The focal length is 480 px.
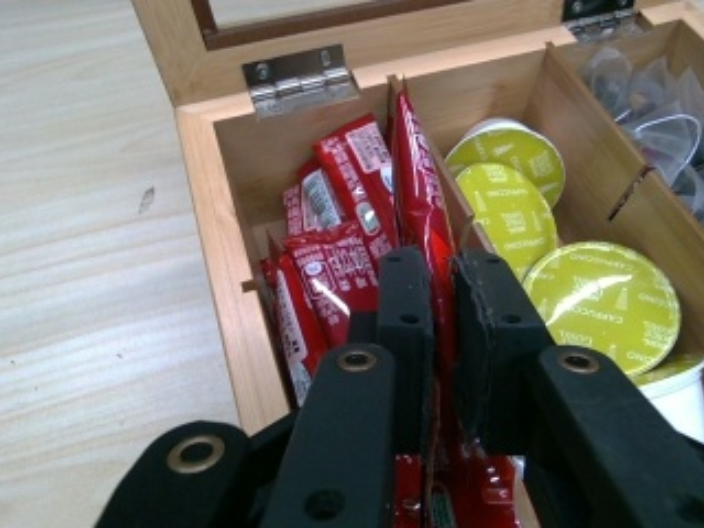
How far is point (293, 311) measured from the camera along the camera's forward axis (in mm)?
136

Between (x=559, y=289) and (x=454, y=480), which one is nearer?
(x=454, y=480)

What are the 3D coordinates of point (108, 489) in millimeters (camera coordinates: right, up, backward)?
(-89, -83, -184)

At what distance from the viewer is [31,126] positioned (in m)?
0.28

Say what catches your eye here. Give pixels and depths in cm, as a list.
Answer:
- red sachet (423, 236): 10.0 cm

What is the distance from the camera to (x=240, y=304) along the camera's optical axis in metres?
0.14

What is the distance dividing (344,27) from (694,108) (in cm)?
14.6

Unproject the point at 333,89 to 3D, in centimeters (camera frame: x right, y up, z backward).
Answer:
(-0.7, 6.7, -18.4)

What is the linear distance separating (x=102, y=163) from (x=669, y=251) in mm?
269

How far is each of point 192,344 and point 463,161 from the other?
139mm

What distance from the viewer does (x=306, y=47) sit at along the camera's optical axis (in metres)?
0.18

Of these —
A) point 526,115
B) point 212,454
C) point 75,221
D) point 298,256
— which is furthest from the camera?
point 75,221

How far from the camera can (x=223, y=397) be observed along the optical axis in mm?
198

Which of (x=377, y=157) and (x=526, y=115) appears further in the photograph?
(x=526, y=115)

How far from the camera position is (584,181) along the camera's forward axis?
18.9 centimetres

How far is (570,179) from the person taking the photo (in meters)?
0.20

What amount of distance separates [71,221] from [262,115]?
12.9 centimetres

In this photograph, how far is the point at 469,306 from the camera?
0.08 meters
